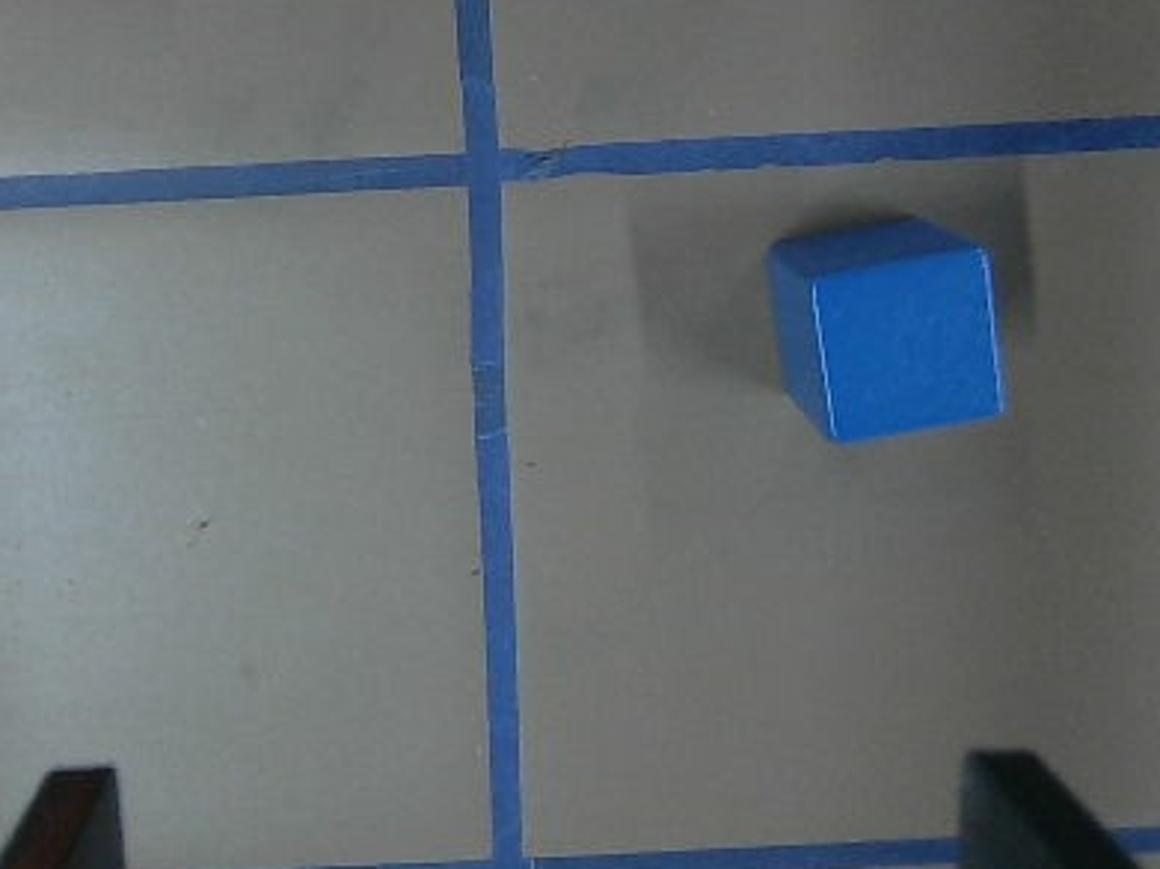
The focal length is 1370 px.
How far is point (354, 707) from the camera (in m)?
0.450
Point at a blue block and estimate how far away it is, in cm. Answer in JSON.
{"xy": [882, 306], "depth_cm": 37.3}
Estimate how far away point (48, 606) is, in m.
0.442
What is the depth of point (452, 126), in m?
0.412
